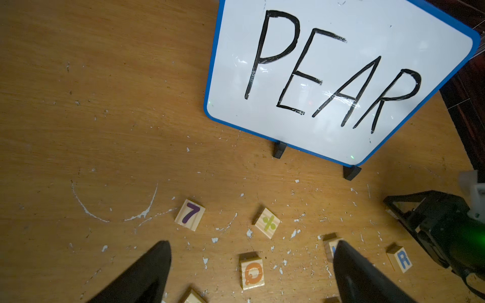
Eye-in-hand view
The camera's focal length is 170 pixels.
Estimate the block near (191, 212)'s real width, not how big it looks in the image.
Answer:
approx. 0.03 m
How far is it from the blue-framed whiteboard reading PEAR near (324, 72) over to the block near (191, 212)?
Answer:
approx. 0.25 m
